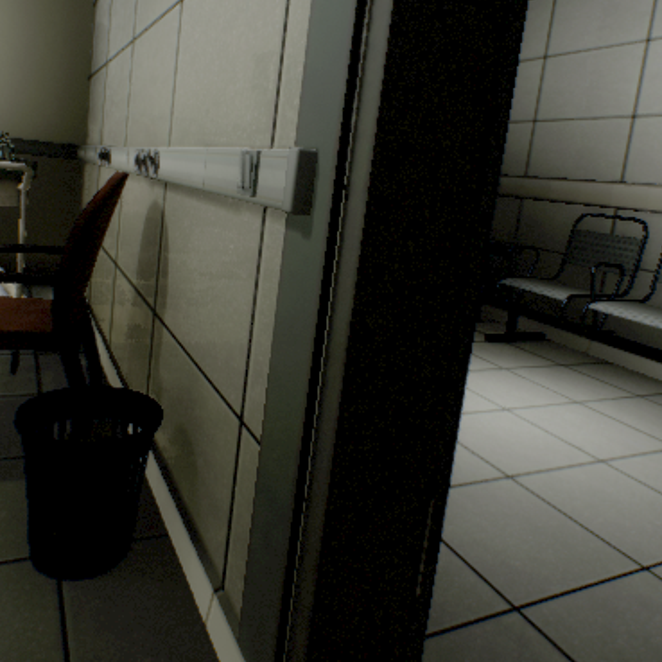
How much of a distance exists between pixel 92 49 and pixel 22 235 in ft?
6.57

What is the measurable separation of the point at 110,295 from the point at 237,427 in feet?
5.61

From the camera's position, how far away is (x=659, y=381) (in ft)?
12.2

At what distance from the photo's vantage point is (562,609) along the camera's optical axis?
1.56 m

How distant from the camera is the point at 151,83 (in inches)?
76.5

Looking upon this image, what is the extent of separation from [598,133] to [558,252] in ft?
2.87

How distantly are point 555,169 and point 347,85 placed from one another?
3.99 m

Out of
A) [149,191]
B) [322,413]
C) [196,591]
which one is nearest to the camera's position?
[322,413]

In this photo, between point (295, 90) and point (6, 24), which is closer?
point (295, 90)

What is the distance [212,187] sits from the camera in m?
1.19

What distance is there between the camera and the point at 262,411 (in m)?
1.09

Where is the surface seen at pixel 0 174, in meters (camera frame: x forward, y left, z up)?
(2.11, 1.30, 0.62)

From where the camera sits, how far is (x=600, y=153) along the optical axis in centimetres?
398

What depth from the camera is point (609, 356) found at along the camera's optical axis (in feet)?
13.2

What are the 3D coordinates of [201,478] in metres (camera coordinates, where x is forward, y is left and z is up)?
(1.40, 0.31, -0.34)

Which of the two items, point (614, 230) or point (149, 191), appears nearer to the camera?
point (149, 191)

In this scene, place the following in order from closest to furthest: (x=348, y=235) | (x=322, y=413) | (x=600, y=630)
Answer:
1. (x=348, y=235)
2. (x=322, y=413)
3. (x=600, y=630)

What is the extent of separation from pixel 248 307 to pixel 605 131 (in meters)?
3.71

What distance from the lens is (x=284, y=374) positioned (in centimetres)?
96

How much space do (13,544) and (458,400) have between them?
114cm

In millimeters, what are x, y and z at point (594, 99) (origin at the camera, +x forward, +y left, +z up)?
(3982, -1846, 1652)

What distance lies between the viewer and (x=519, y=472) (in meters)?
2.24

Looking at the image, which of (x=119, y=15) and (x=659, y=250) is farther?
(x=659, y=250)
